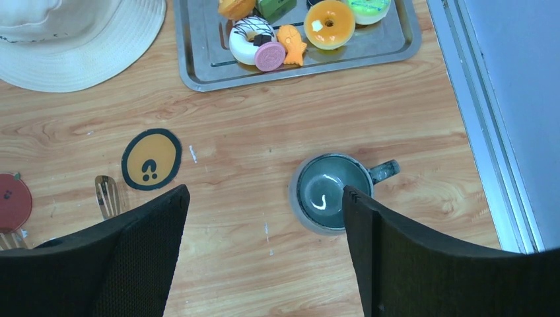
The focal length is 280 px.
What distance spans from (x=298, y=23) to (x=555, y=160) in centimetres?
38.9

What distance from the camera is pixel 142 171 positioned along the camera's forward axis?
39.2 centimetres

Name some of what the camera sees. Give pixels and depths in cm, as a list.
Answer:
- metal rail [489,132]: 39.7 cm
- yellow coaster [150,159]: 39.5 cm
- grey mug [326,191]: 36.8 cm

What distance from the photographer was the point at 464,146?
1.252 feet

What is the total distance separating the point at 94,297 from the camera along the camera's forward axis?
0.239 feet

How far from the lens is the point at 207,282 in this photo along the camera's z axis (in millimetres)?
364

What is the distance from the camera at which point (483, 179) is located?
0.375 metres

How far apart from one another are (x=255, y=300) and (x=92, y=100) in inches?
14.41

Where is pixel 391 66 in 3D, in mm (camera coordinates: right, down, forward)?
(164, -130, 407)

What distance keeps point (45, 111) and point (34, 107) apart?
0.019 m

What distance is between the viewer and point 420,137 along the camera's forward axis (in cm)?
38.7

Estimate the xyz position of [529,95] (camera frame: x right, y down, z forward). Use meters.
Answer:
(0.341, -0.083, 0.381)

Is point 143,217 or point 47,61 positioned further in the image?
point 47,61

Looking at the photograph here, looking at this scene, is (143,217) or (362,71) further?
(362,71)

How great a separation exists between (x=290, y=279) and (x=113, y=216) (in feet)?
0.834

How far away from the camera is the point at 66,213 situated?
38.6cm

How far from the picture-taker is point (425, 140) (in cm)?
38.5

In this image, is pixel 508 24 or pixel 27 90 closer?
pixel 508 24
